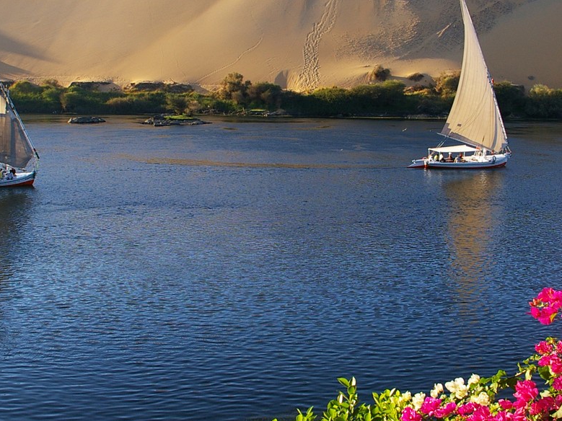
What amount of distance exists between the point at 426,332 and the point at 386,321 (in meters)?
1.10

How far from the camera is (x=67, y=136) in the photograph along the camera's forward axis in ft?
201

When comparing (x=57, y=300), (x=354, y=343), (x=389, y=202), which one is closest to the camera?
(x=354, y=343)

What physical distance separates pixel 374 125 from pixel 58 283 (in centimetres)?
5432

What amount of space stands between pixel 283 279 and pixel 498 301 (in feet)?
17.9

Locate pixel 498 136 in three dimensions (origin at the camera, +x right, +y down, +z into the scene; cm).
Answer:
(1155, -394, 4667)

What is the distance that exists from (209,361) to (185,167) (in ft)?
97.0

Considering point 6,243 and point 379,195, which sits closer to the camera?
point 6,243

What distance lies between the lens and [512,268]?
2450cm

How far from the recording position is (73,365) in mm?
16570

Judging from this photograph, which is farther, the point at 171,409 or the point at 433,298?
the point at 433,298

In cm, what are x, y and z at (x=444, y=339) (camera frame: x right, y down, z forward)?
(332, 260, 1799)

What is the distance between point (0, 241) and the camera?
91.0 feet

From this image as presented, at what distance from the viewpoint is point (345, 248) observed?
27070 mm

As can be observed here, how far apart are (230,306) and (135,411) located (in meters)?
6.05

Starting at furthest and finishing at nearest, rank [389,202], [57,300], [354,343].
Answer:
[389,202] → [57,300] → [354,343]

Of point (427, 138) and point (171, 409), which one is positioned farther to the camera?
point (427, 138)

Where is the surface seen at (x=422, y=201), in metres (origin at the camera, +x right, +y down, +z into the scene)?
(5.83, -0.38, 36.30)

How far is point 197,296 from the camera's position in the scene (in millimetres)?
21204

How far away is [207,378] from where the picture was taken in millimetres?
15806

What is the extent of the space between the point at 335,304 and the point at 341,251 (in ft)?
19.9

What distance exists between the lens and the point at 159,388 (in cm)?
1544

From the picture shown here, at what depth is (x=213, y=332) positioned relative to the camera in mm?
18370
